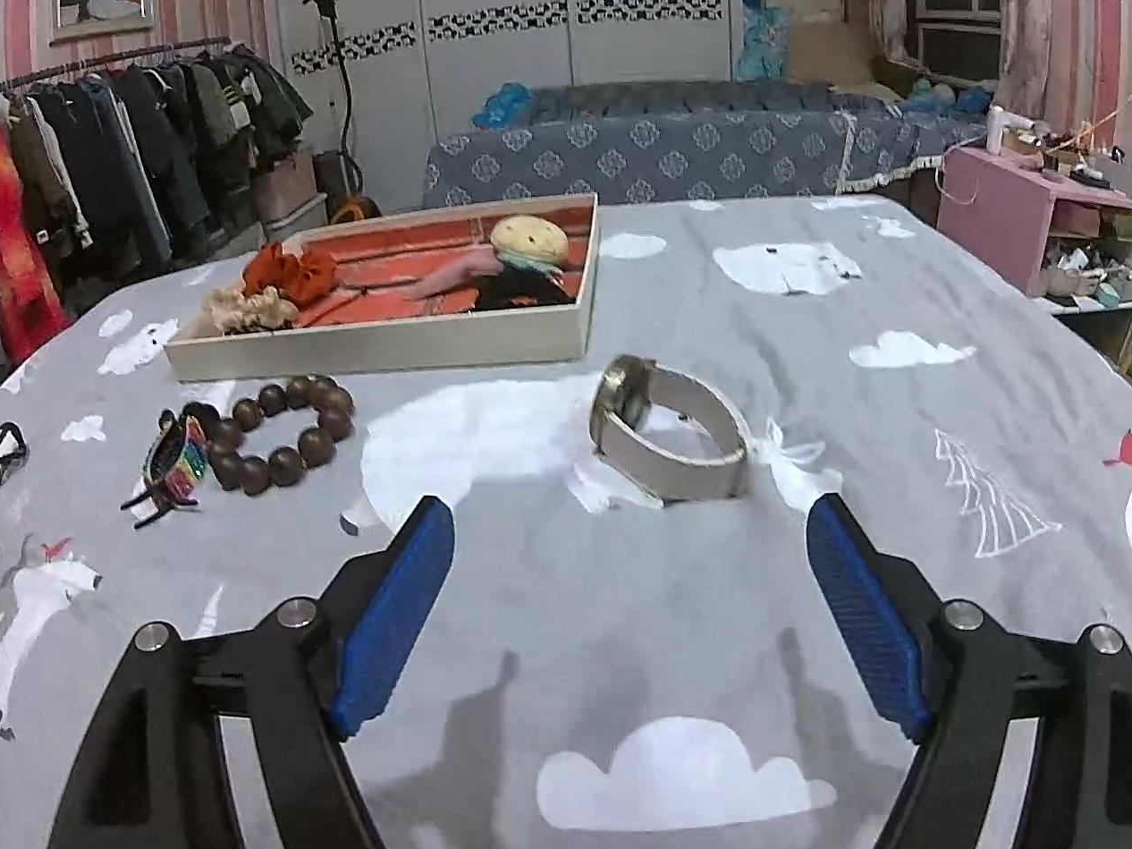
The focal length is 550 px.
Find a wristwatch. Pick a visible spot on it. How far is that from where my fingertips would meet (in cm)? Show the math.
Where the fingertips would meet: pixel (628, 513), depth ≈ 12.9 cm
Wristwatch: pixel (632, 383), depth ≈ 24.6 cm
Forward = object depth − fingertip depth = 24.6 − 12.9 = 11.7 cm
Right of the fingertips ≈ 0.3 cm
Down from the fingertips ≈ -2.7 cm
Total distance = √(forward² + right² + down²) = √(11.7² + 0.3² + (-2.7)²) = 12.0 cm
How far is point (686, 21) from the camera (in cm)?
302.6
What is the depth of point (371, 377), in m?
0.321
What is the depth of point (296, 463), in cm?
23.7
